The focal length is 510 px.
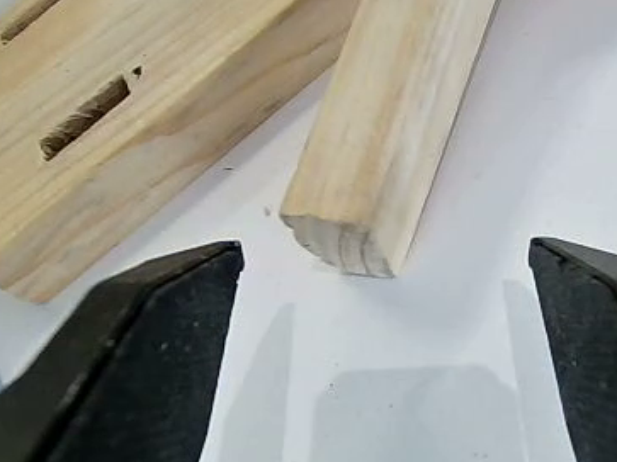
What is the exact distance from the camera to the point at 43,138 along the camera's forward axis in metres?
0.193

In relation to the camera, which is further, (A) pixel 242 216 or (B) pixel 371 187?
(A) pixel 242 216

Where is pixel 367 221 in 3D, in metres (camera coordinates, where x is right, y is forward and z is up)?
(0.014, 0.116, 0.002)

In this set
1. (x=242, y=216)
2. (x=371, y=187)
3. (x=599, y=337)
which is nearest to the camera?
(x=599, y=337)

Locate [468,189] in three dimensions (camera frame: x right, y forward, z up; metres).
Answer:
(0.045, 0.142, 0.012)

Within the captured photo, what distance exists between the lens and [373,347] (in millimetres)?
137

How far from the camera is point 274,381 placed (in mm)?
147

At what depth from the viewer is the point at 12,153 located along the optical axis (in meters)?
0.197

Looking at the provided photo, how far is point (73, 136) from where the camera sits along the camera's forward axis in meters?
0.193

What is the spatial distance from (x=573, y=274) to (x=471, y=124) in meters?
0.083

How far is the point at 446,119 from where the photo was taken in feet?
0.451

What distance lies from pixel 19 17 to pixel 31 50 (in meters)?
0.033

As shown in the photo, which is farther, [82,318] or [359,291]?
[359,291]

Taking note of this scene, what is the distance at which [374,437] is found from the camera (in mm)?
127

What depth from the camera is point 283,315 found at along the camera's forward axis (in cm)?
15.4

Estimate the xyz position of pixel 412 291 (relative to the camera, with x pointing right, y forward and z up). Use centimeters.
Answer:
(2.8, 13.8, -1.6)

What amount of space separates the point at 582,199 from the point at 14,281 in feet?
0.581

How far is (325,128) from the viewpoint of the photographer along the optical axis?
0.128 m

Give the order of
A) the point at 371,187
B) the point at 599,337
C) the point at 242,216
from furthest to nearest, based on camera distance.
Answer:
the point at 242,216
the point at 371,187
the point at 599,337

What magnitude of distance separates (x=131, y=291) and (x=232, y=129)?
11.8 cm

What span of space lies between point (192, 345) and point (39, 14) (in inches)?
8.91

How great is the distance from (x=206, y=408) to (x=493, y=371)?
0.221ft
